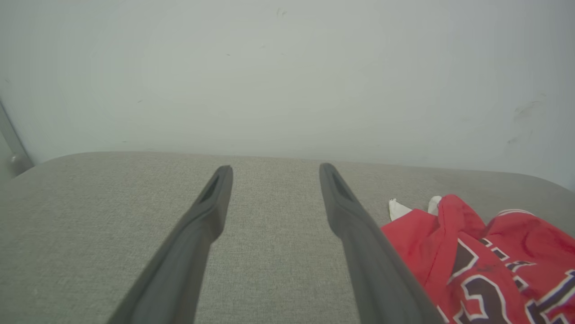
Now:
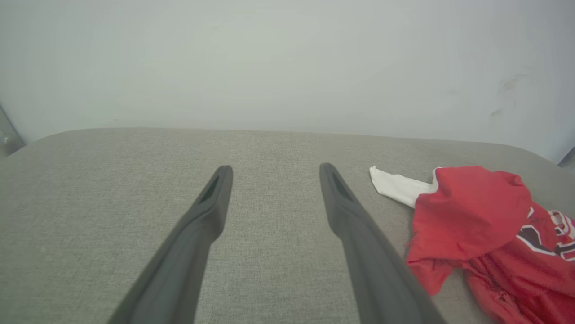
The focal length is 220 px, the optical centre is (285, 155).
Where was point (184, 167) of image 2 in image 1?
[192, 198]
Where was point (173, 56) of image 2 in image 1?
[185, 80]
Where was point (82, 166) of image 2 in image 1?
[85, 195]
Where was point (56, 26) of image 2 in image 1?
[72, 49]
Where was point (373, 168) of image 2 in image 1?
[392, 202]
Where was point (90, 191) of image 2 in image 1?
[92, 224]
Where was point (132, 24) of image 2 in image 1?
[147, 49]
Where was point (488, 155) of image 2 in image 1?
[510, 187]
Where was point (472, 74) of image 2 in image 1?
[486, 101]
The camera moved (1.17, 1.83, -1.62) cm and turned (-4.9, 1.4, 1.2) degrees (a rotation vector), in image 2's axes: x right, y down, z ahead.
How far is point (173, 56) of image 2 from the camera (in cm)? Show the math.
Same point in image 1: (185, 80)
Lens distortion: small
With the camera's turn undone = (185, 80) rotated by (4.9, -1.4, -1.2) degrees = (173, 60)
Disparity in y = 60 − 56 = 4 px, too small to triangulate
Depth by eye ≈ 48.8 cm
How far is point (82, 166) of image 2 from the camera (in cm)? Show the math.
Same point in image 1: (85, 195)
Lens distortion: too large to triangulate
Depth by eye ≈ 29.3 cm
